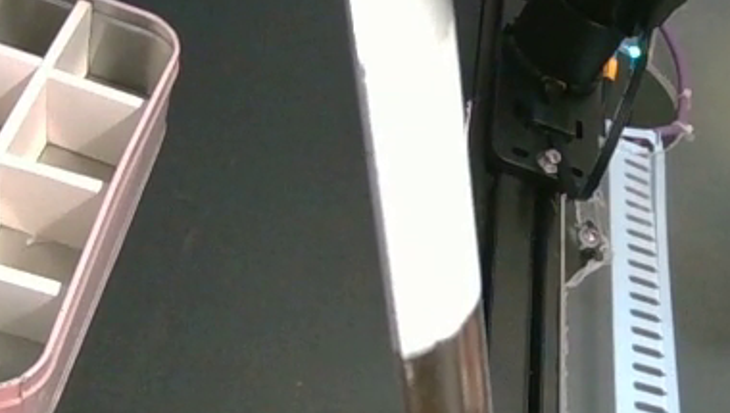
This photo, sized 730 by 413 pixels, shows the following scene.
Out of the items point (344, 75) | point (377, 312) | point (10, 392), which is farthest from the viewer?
point (344, 75)

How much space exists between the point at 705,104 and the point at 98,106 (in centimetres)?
40.6

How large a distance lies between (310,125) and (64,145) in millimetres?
127

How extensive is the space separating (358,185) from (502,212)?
81mm

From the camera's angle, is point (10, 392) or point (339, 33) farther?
point (339, 33)

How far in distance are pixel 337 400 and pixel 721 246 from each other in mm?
267

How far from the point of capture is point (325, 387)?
14.30 inches

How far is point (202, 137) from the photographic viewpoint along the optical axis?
1.377 ft

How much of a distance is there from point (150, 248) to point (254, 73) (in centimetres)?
12.1

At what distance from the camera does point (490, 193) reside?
0.46 meters

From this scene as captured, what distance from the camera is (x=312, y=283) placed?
39.1 centimetres

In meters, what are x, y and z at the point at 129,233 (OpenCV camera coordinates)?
(-0.100, 0.012, 0.378)

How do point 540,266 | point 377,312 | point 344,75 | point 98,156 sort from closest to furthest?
point 98,156, point 377,312, point 540,266, point 344,75

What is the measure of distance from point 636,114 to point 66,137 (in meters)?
0.34

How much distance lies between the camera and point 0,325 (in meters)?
0.31

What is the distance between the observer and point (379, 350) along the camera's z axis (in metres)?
0.38

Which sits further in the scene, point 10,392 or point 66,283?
point 66,283

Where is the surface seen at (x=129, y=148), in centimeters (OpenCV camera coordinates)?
(-8.8, -2.2, 33.5)

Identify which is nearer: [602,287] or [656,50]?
[602,287]

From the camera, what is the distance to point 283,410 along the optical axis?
352 mm

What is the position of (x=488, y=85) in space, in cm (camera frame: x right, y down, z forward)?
(7.5, -7.3, 50.0)

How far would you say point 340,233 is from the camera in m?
0.41

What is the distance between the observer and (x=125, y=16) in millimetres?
377
